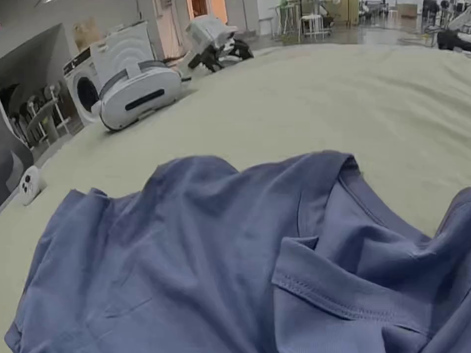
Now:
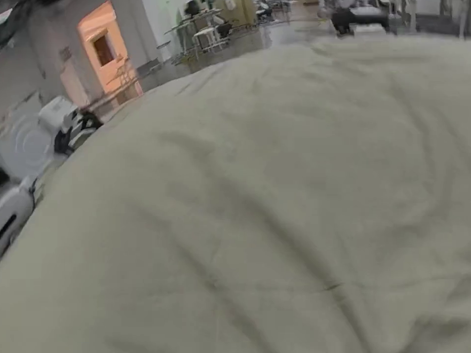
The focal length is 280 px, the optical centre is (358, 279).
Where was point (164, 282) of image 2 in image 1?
out of view
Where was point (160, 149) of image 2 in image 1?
[394, 84]
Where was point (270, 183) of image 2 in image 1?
out of view
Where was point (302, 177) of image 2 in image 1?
out of view
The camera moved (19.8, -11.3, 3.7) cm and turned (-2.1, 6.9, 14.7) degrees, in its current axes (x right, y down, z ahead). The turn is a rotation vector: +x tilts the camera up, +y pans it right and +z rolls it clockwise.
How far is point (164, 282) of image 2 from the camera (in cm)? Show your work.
Match in image 1: out of view, so can't triangulate
Depth ~ 16.6 cm
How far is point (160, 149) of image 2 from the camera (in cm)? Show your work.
Match in image 1: (394, 84)
Lens distortion: too large to triangulate
Depth ~ 27.9 cm
